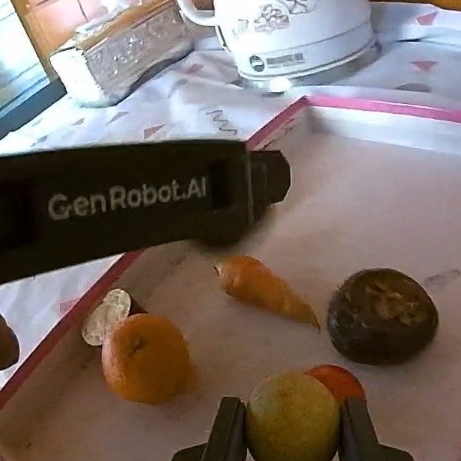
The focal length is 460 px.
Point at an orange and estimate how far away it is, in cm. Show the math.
Pixel: (144, 351)
Edges: (146, 313), (146, 403)
Size in pixels = 403 − 313 = 90 px
Real size ≈ 3.8 cm
Distance = focal length × real size ÷ size in pixels = 460 × 3.8 ÷ 90 = 19.4 cm
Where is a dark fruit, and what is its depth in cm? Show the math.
Pixel: (382, 317)
Edges: (327, 316), (438, 316)
Size in pixels = 438 − 327 = 111 px
Real size ≈ 4.5 cm
Distance = focal length × real size ÷ size in pixels = 460 × 4.5 ÷ 111 = 18.6 cm
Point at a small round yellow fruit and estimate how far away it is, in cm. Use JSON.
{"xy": [290, 408], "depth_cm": 11.2}
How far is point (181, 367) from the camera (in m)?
0.192
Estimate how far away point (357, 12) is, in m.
0.370
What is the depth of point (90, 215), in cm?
6.7
